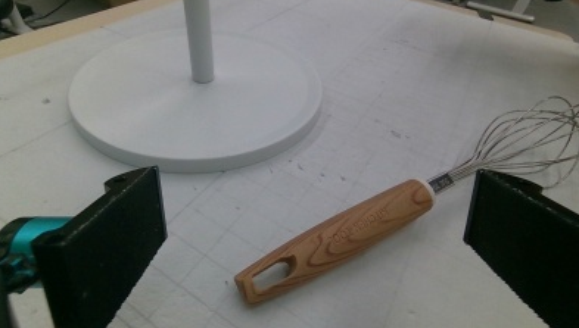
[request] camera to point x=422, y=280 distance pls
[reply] 175 mm from the camera.
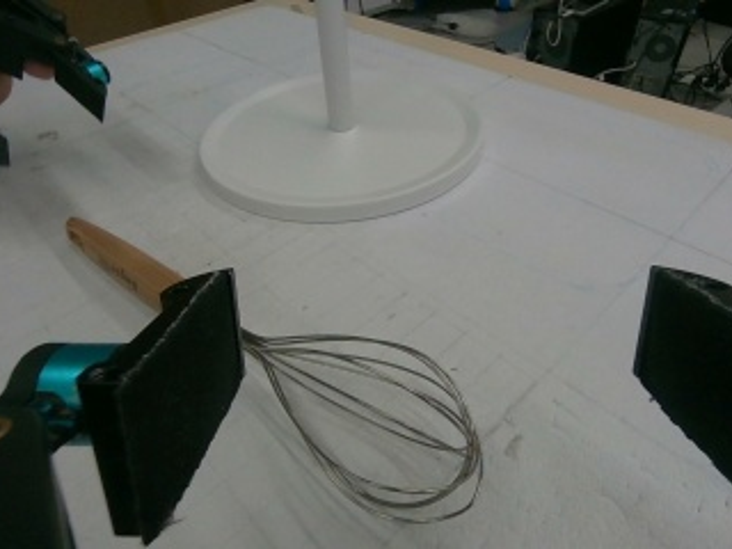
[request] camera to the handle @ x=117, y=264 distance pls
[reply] 262 mm from the camera.
